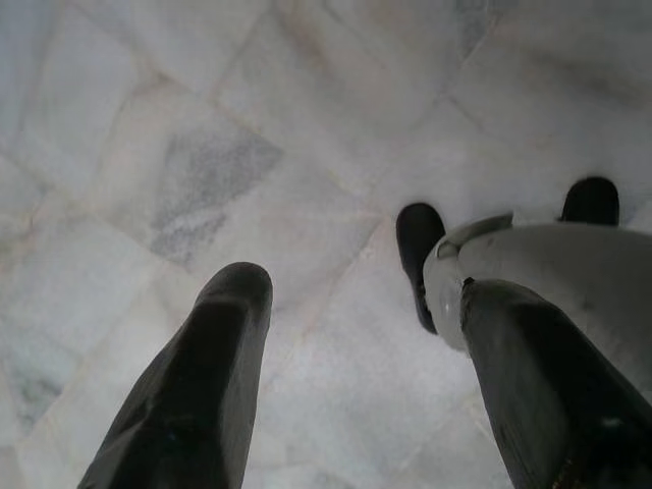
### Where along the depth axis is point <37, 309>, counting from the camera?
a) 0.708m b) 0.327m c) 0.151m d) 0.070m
a

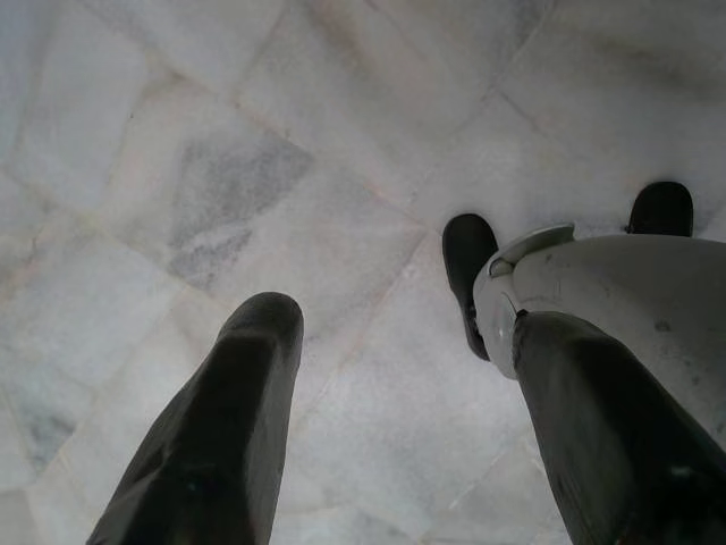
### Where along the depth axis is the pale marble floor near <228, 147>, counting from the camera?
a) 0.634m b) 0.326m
a

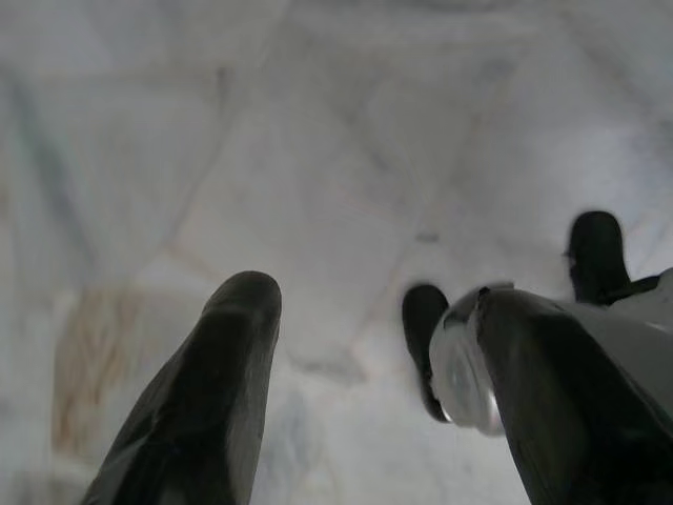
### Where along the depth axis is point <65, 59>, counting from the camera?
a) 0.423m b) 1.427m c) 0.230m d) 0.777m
d

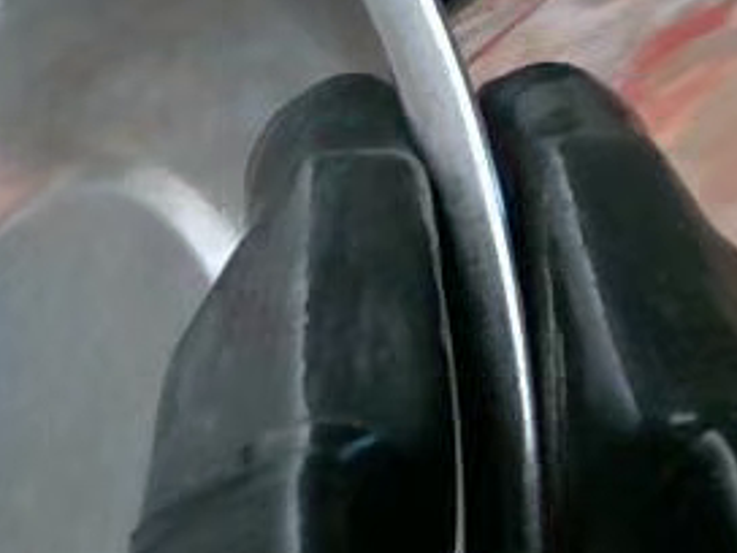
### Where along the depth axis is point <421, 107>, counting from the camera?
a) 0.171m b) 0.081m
b

